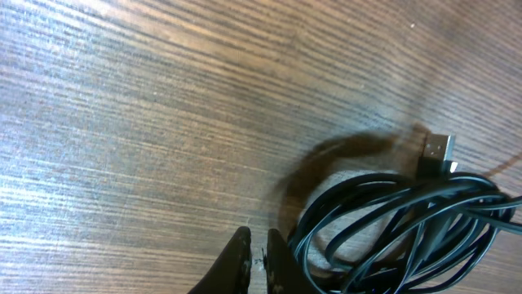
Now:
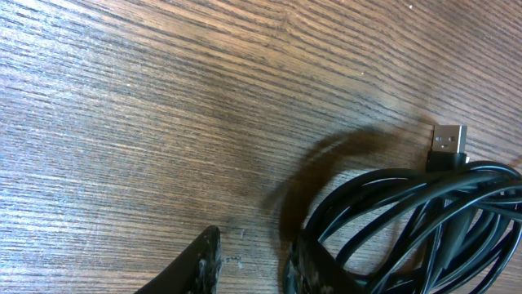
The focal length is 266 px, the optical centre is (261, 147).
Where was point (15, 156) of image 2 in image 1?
[60, 151]
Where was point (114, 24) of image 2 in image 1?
[144, 41]
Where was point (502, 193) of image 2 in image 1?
[481, 201]
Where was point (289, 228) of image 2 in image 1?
[288, 218]
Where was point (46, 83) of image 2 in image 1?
[86, 91]
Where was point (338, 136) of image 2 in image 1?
[336, 141]
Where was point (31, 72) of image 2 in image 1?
[74, 81]
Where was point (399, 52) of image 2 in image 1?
[398, 67]
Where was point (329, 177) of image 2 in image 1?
[326, 176]
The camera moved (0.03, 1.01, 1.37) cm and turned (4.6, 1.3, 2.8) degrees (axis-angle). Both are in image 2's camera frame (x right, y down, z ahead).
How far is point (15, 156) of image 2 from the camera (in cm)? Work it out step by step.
In image 1: (60, 151)
Lens distortion: small
Corrected for the turn = (60, 151) rotated by (-4.6, -1.3, -2.8) degrees = (50, 183)
Shift in x = 50 - 15 = 35 px
Pixels from centre = 50 - 261 = -211 px
Depth = (focal length × move right - pixels from centre × move ahead) / shift = (266 × 0.03 - (-211) × 1.37) / 35 = (7.98 - (-289.07)) / 35 = 297.05 / 35 = 8.5 cm
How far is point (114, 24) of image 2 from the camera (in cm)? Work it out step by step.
In image 1: (144, 41)
Lens distortion: small
Corrected for the turn = (144, 41) rotated by (-4.6, -1.3, -2.8) degrees = (136, 70)
Shift in y = 70 - 24 = 46 px
Pixels from centre = 70 - 147 = -77 px
Depth = (focal length × move down - pixels from centre × move ahead) / shift = (266 × 1.01 - (-77) × 1.37) / 46 = (268.66 - (-105.49)) / 46 = 374.15 / 46 = 8.1 cm
